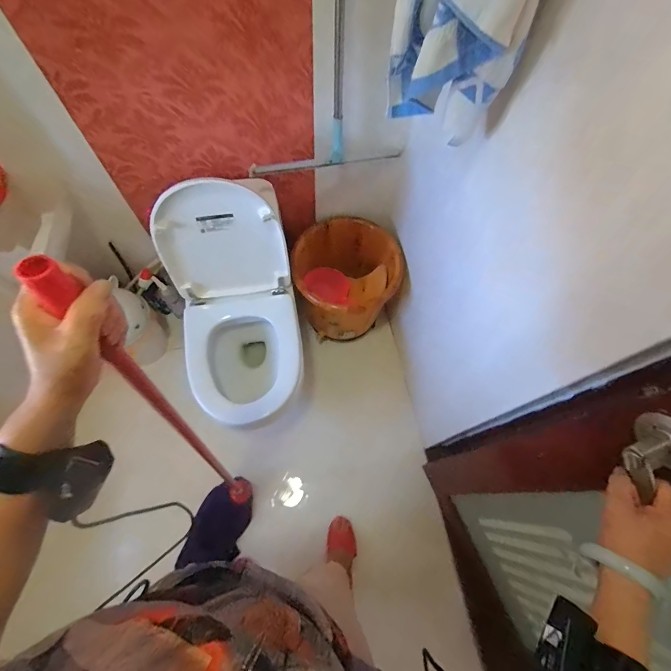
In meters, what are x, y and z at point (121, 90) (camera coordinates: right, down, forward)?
(-0.544, -0.622, 0.890)

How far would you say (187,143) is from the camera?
1024mm

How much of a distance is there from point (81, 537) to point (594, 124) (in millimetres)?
1379

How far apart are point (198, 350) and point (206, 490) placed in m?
0.541

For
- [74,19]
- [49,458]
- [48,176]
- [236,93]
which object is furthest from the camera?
[48,176]

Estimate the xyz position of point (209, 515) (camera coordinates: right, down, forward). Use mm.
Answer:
(-429, 613, 1197)

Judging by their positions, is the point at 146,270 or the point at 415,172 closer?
the point at 415,172

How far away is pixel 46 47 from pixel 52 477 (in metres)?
0.944

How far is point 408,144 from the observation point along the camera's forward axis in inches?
42.34

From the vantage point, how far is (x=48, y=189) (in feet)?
3.485

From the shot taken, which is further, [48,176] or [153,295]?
[153,295]

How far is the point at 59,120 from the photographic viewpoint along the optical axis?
993 mm

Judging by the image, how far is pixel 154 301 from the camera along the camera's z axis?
1407mm

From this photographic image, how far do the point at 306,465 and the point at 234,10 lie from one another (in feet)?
4.684

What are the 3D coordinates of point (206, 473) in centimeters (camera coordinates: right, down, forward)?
(-46.0, 49.3, 125.4)

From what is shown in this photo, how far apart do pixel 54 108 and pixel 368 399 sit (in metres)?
1.369

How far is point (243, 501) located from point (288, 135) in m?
1.189

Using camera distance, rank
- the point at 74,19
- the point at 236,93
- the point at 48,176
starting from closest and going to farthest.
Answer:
the point at 74,19
the point at 236,93
the point at 48,176

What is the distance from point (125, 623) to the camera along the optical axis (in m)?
0.229

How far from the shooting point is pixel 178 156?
104.9 cm

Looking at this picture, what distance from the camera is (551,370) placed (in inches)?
24.47

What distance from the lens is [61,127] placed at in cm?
101.1

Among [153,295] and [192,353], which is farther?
[153,295]
